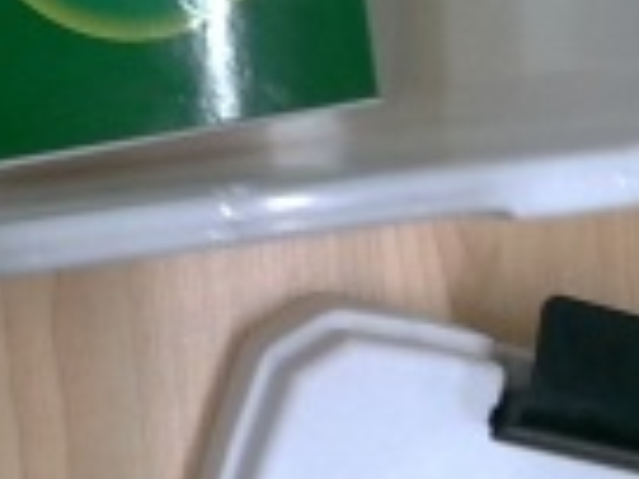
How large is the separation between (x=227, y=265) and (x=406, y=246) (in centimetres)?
4.6

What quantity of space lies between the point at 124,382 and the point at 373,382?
0.06m

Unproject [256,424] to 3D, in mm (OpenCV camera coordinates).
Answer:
(-15, 44, 241)

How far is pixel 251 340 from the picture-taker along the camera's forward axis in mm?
257

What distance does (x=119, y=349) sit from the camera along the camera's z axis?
248mm

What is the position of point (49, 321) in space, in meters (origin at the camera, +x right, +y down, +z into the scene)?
(-0.066, 0.020, 0.243)

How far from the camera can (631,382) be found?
24.6 centimetres

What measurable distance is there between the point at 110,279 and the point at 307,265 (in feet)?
0.16

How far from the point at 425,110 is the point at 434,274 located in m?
0.04

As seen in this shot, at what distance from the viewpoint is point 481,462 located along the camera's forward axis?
0.814ft

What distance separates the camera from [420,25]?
26.0 cm

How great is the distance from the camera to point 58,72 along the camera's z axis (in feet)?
0.54

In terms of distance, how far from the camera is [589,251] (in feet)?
0.92

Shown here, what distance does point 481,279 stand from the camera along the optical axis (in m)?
0.27

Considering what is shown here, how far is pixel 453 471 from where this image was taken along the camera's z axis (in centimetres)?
24.6

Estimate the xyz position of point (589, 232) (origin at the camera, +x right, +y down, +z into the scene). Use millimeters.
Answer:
(68, -2, 279)

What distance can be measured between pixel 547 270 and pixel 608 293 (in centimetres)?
1.8
